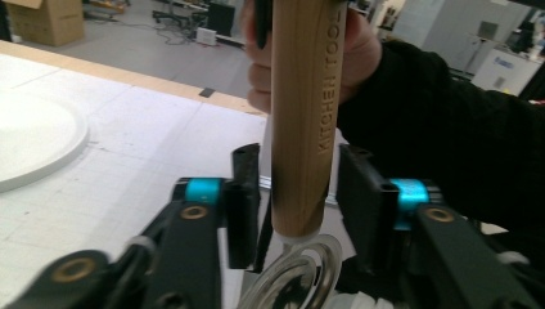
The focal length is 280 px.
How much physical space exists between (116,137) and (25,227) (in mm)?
155

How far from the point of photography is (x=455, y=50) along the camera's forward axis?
10.814 feet

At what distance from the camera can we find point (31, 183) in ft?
0.898

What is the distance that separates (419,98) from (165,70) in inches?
95.07

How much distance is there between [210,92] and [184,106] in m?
0.125

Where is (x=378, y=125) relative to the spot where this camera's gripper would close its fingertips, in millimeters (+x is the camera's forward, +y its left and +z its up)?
(113, -76, 31)

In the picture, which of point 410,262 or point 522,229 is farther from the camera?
point 522,229

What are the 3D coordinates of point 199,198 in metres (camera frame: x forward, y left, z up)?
(0.078, 0.020, -0.012)

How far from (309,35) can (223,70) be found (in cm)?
273.2

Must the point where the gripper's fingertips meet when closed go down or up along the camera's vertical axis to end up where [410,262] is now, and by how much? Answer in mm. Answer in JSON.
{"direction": "down", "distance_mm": 21}

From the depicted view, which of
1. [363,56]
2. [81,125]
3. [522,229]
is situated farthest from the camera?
[81,125]

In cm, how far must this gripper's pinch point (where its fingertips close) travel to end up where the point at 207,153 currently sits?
28.7

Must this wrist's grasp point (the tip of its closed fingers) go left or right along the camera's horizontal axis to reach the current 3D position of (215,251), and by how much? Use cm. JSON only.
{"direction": "left", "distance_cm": 2.1}

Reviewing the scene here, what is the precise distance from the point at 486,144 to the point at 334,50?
22.6cm

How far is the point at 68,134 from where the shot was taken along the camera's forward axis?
0.331 m

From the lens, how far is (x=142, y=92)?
1.600ft

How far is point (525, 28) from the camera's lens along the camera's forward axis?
9.049 ft

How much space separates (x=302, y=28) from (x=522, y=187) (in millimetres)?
276

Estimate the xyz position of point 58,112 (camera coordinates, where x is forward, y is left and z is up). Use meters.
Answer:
(0.363, 0.281, 0.055)

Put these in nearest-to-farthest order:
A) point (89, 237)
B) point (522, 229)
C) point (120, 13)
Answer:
point (89, 237) < point (522, 229) < point (120, 13)

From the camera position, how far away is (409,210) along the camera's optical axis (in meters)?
0.075

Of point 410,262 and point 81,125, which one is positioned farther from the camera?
point 81,125

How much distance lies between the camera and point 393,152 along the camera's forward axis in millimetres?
238

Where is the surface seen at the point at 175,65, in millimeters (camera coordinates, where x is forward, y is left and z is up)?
(2459, 859, 791)

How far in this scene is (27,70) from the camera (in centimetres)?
45.5

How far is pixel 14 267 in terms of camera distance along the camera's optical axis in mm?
209
